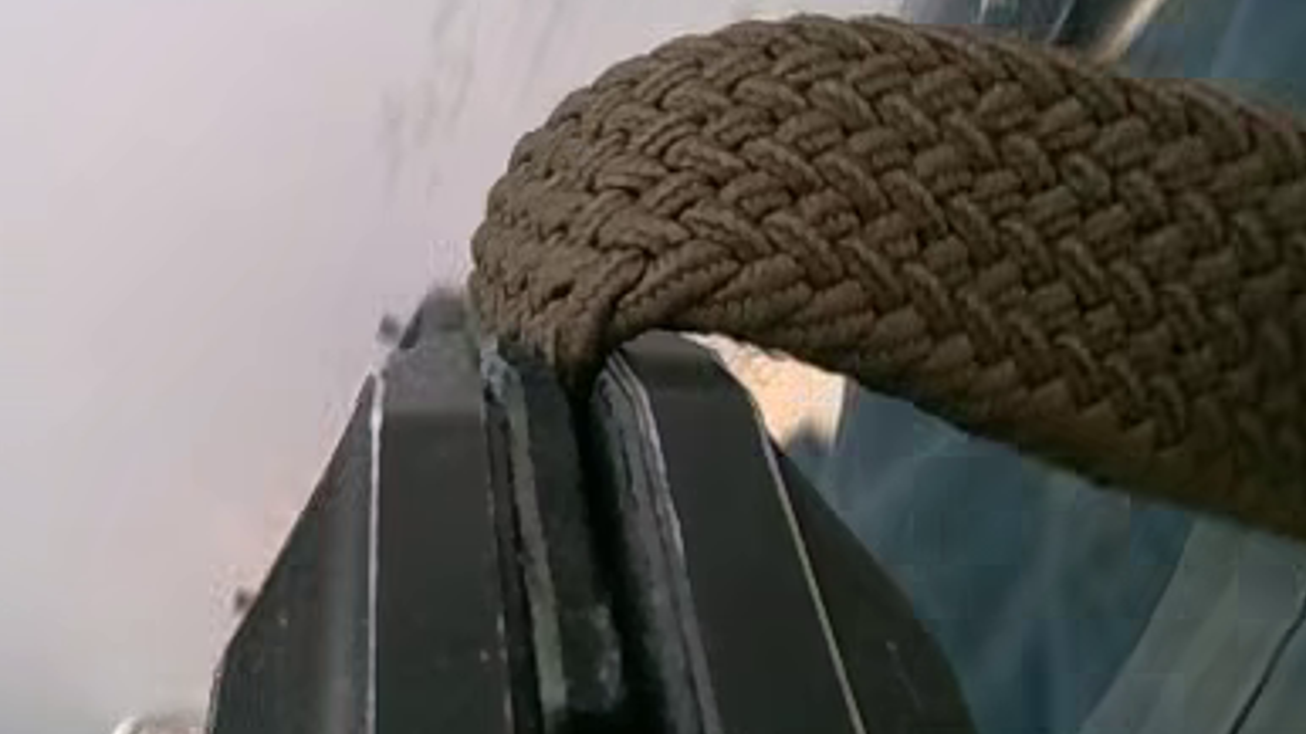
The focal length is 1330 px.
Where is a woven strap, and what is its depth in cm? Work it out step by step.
Pixel: (1229, 306)
Endpoints: (1014, 442), (1109, 68)
Apparent size = sqrt((1109 - 1014)**2 + (442 - 68)**2) = 386 px
Actual size ~ 2.7 cm
Distance = focal length * actual size / apparent size = 1330 * 2.7 / 386 = 9.3 cm
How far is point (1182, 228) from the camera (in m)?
0.091
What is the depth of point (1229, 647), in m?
0.237
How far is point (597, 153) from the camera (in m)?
0.089
